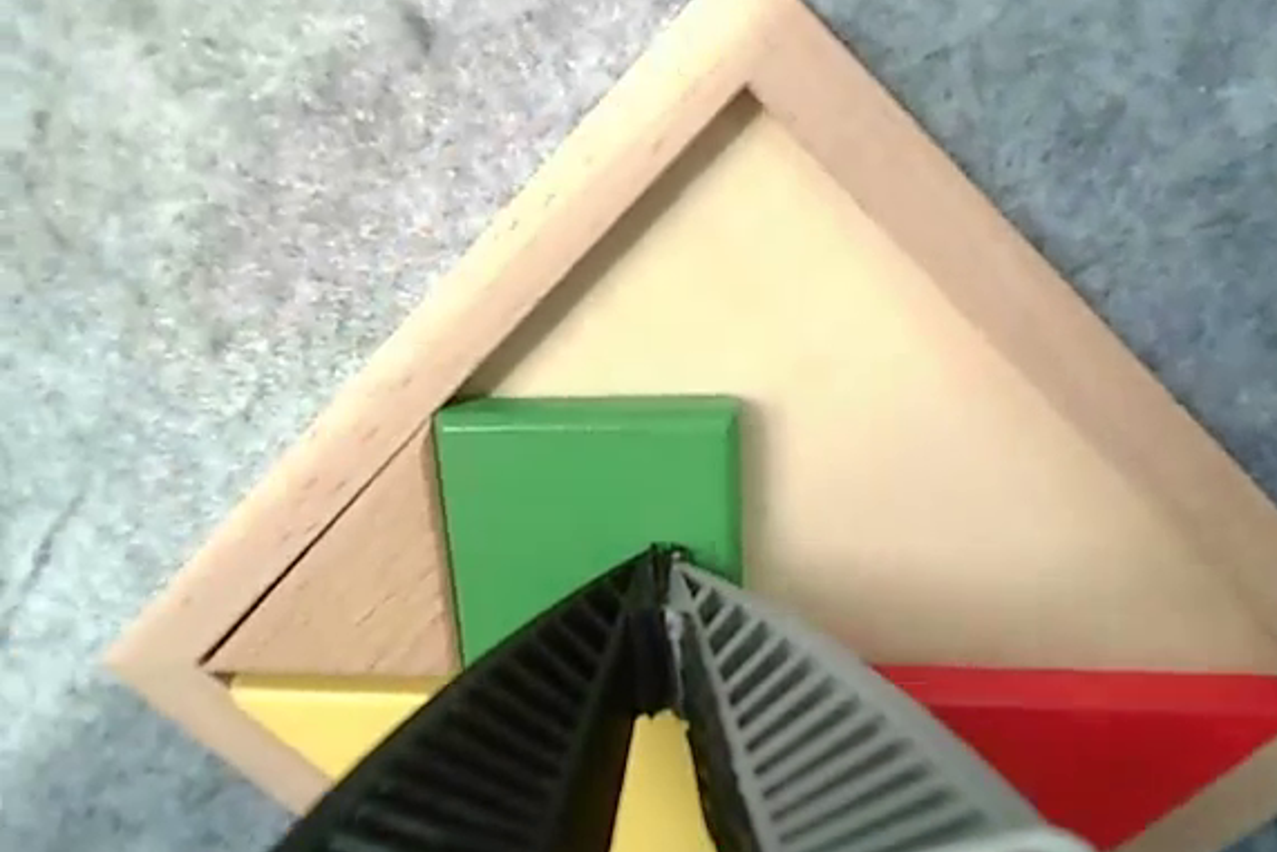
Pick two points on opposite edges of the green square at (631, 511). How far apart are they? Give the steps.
True size: about 3.6 cm
Endpoints: (447, 533), (739, 499)
Apparent size = sqrt((739 - 447)^2 + (533 - 499)^2) = 294 px
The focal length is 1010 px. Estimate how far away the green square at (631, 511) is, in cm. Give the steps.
Depth = focal length * true size / apparent size = 1010 * 3.6 / 294 = 12.4 cm
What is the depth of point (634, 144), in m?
0.107
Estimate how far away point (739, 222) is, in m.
0.116
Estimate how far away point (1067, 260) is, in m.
0.117
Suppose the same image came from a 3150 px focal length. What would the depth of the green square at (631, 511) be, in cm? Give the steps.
Depth = focal length * true size / apparent size = 3150 * 3.6 / 294 = 38.6 cm
